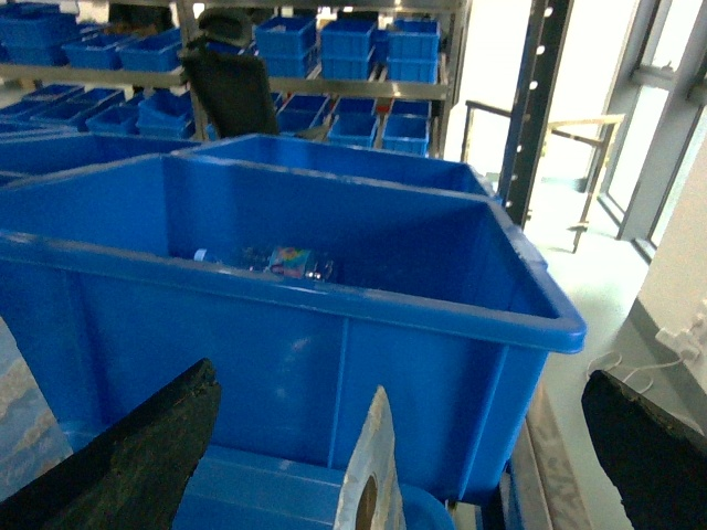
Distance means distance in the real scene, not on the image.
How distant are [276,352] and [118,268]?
113mm

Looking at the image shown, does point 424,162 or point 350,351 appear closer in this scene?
point 350,351

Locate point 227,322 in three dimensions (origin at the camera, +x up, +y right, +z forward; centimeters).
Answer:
(-3.1, -8.9, 29.0)

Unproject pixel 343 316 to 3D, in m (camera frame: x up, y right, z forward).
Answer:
(-0.026, -0.012, 0.275)

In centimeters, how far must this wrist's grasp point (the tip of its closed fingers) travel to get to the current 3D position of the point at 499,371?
19.8

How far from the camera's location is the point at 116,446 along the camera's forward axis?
0.07 metres

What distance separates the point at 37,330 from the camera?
0.32m

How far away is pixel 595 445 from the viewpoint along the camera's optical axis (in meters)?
0.10

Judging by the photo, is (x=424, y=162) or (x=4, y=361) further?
(x=424, y=162)

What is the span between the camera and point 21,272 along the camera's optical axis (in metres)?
0.29

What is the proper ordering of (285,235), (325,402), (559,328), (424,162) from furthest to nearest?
1. (424,162)
2. (285,235)
3. (325,402)
4. (559,328)

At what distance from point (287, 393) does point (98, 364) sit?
14.5 centimetres

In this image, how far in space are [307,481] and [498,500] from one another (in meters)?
0.15

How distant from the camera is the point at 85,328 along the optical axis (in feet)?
1.02

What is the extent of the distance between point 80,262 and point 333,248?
0.38 m

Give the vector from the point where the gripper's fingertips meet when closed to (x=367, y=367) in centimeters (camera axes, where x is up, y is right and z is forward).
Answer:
(-3.8, -0.6, 19.1)

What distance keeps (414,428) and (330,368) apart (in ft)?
0.25

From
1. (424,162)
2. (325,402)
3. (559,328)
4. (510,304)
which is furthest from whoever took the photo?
(424,162)

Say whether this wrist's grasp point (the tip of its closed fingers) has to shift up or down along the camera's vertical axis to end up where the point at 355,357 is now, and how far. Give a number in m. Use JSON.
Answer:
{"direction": "down", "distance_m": 0.031}

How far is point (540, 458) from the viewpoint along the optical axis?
0.38 meters

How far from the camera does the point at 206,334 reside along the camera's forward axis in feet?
0.97

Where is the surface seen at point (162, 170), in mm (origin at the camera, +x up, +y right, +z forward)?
(146, -279, 614)

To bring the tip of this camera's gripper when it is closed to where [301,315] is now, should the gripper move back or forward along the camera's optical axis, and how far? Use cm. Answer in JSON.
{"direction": "forward", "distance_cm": 17.8}

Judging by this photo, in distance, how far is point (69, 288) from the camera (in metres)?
0.29

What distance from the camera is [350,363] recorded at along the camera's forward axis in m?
0.29

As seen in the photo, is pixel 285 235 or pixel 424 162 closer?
pixel 285 235

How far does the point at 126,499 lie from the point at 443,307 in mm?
217
